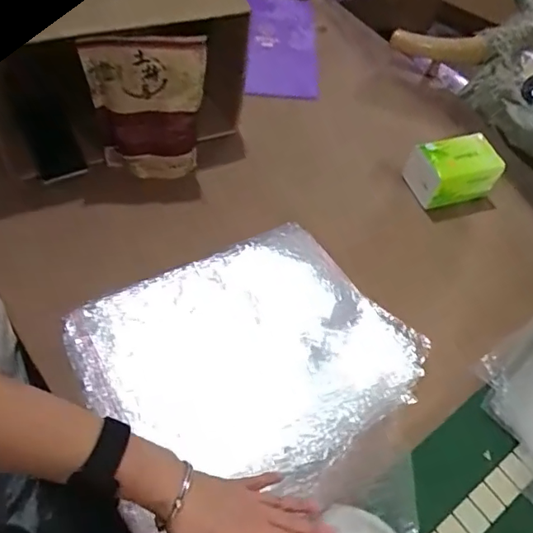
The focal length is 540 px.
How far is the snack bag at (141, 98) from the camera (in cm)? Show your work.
Endpoints: (141, 35), (141, 178)
Physical size ≈ 20.6 cm
Apparent size = 178 − 35 = 143 px
Distance = focal length × physical size / apparent size = 540 × 20.6 / 143 = 77.8 cm
